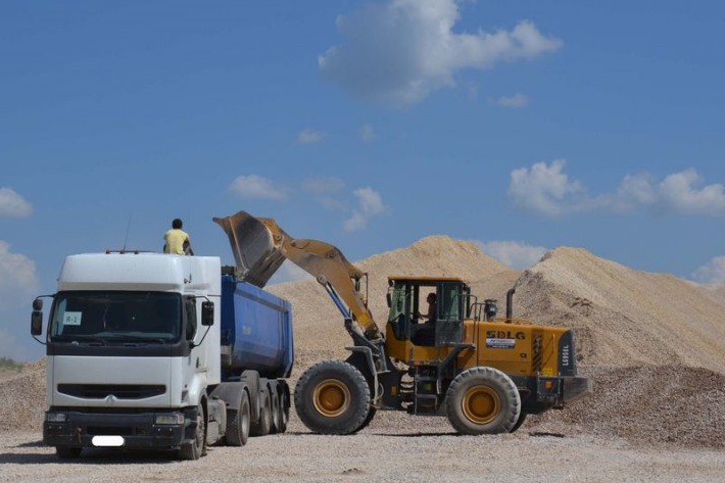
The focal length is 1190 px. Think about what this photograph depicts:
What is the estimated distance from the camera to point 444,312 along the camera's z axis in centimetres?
2398

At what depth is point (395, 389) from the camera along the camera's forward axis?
24.3 meters

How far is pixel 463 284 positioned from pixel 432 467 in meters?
6.91

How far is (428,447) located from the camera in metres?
20.8

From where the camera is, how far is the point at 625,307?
51.0 m

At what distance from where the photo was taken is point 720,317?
205 ft

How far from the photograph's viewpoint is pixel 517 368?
24.1 metres

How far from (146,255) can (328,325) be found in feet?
114

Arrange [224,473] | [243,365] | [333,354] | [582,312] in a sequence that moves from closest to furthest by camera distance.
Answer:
1. [224,473]
2. [243,365]
3. [333,354]
4. [582,312]

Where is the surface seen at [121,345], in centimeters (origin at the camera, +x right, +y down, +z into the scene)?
(-348, 150, 1701)

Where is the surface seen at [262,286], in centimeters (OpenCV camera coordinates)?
(-209, 94, 2479)

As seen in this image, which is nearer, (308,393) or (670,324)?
(308,393)

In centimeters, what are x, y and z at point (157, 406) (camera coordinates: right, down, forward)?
(-297, 240, 1710)

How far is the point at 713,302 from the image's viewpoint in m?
66.1

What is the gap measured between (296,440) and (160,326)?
19.2 ft

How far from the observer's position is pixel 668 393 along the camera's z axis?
1022 inches

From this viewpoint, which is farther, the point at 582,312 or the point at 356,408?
the point at 582,312

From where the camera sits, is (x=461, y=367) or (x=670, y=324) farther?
(x=670, y=324)

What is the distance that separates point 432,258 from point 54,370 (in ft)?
175

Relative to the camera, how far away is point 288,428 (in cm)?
2665

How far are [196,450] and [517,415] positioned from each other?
7.72 metres

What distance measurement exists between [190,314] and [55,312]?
6.39 ft

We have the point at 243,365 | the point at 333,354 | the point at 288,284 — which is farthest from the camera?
the point at 288,284
